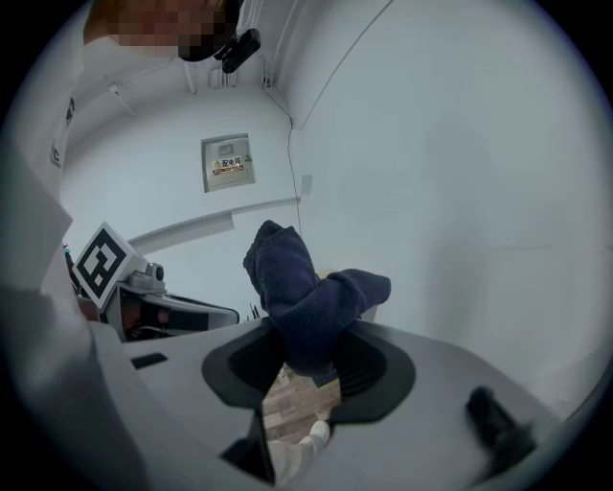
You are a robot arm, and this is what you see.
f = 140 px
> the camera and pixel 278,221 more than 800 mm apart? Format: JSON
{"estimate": true}
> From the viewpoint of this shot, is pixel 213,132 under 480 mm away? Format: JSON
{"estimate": false}
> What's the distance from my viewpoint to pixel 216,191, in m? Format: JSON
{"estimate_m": 1.11}
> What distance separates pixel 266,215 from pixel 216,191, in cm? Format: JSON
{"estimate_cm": 50}
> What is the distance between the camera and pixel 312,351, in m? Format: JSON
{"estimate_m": 0.08}
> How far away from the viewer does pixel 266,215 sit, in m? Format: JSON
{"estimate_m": 1.33}
